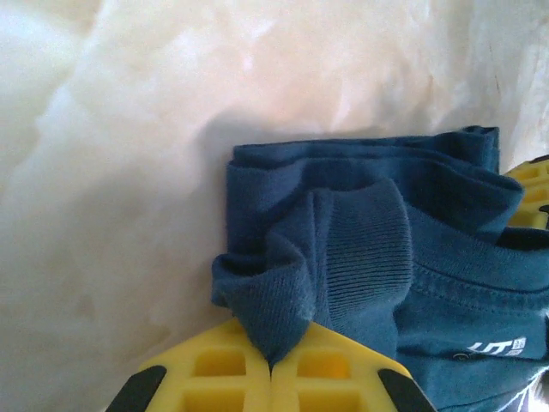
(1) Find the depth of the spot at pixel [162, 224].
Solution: Approximately 8.6 centimetres
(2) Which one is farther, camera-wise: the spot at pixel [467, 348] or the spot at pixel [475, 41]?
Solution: The spot at pixel [475, 41]
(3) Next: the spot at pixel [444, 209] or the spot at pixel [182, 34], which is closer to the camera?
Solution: The spot at pixel [182, 34]
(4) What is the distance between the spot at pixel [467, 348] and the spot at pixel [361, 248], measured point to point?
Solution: Approximately 7.7 centimetres
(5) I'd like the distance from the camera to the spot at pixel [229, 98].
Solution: Approximately 9.3 centimetres
